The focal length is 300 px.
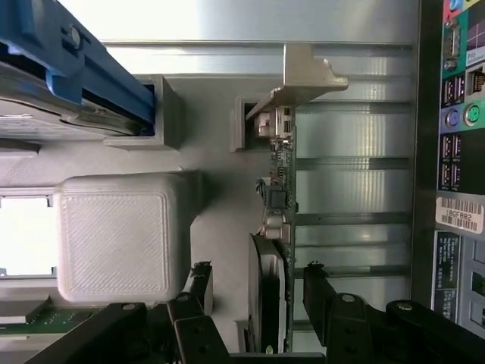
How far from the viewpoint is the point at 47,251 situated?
0.615 feet

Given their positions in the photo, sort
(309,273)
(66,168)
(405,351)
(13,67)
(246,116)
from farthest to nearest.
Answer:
(66,168) → (246,116) → (309,273) → (405,351) → (13,67)

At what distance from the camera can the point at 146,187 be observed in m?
0.065

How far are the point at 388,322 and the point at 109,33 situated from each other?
22.6 cm

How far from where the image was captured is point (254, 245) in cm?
14.9

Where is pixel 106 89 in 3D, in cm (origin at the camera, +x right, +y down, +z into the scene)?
(-4.7, -3.3, 10.3)

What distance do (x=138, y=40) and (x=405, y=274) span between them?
0.249m

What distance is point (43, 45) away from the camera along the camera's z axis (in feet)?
0.205

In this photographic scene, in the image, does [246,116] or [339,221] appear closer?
[246,116]

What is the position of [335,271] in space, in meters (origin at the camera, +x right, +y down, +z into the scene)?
(0.069, 0.063, 0.217)

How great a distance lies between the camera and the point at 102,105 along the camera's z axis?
107 mm

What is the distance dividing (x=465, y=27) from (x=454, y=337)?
0.178 m

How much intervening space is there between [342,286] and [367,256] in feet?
0.094

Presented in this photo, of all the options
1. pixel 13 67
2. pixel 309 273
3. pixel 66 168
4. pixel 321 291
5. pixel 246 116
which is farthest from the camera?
pixel 66 168

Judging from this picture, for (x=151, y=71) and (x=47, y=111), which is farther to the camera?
(x=151, y=71)

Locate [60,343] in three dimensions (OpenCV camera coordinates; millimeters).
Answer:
(-47, 41, 77)

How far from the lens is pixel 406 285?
212 mm

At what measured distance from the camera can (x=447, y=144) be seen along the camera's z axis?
187 mm

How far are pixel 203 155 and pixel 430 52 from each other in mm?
162

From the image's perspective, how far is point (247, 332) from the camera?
0.201 meters

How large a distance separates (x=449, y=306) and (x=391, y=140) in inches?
4.80

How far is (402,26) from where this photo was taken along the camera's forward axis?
20.2cm

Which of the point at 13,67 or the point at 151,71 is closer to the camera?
the point at 13,67
